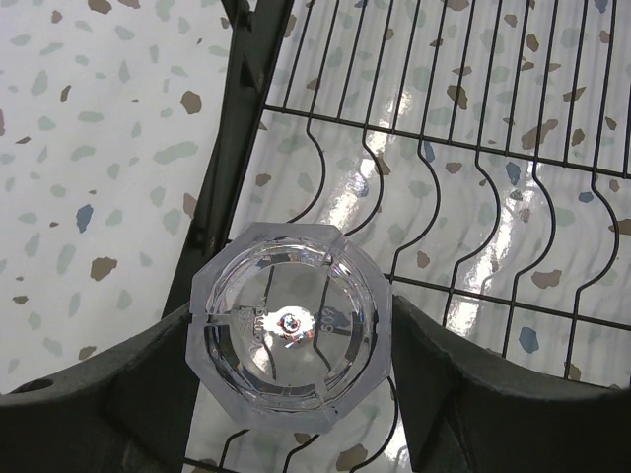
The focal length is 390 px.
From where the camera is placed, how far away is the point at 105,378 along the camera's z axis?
78 mm

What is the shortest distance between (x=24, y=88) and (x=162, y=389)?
29.6 cm

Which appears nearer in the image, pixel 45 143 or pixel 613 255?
pixel 613 255

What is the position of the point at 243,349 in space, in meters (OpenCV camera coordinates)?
(-0.024, 0.034, 0.118)

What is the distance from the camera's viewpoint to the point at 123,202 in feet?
0.87

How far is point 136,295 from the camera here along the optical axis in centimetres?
25.4

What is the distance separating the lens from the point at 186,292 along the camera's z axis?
191 mm

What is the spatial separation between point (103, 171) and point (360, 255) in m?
0.23

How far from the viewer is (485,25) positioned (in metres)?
0.28

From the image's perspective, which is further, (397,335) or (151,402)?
(397,335)

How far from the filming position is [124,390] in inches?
3.26

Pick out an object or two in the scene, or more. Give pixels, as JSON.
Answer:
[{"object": "rack wires", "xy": [444, 148]}]

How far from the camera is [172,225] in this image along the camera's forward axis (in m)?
0.26

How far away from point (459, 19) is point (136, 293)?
29.8 centimetres

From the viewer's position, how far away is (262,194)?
26.0 cm

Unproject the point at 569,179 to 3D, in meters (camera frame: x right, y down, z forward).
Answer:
(0.165, -0.040, 0.254)

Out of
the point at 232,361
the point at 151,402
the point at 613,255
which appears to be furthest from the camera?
the point at 613,255

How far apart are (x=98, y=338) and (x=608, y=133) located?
0.37m
